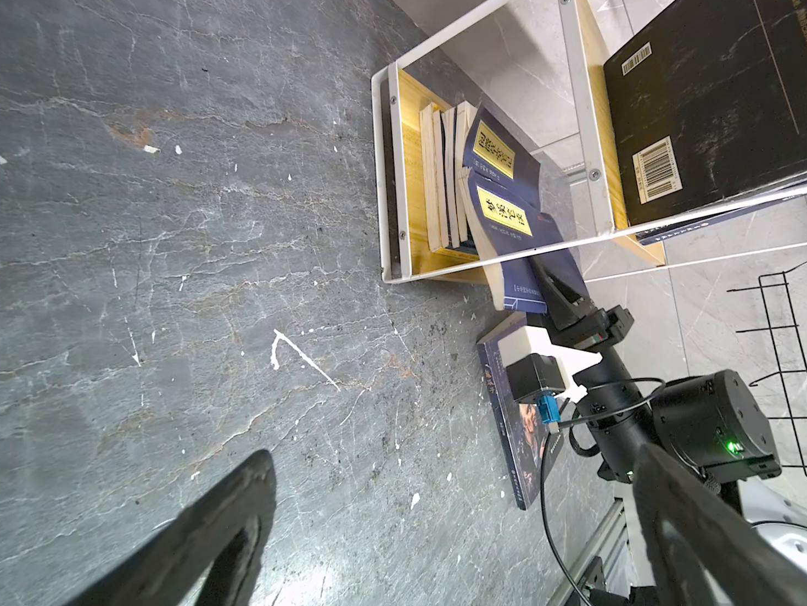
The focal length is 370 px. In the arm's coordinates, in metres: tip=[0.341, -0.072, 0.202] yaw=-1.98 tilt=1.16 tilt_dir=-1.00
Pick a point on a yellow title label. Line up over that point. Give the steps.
Yellow title label: pixel (503, 217)
Going straight down, the gripper lands at: (177, 453)
Offset right in the image ≈ 0.195 m
Offset up in the image ≈ 0.188 m
Image right, in the arm's axes = (cos(yaw), sin(yaw)) = (cos(-1.98), sin(-1.98)) = (-0.398, -0.917)
Image up, in the arm's axes = (-sin(yaw), cos(yaw)) = (0.917, -0.398)
Move = offset right · image right + offset up · image up = 0.195 · (-0.398, -0.917) + 0.188 · (0.917, -0.398) = (0.095, -0.254) m
New position = tip + move = (0.341, -0.072) + (0.095, -0.254) = (0.436, -0.326) m
Distance to move = √(0.095² + (-0.254)²) = 0.271 m
Lined up already (within 0.02 m)? 0.271 ≥ 0.02, so no
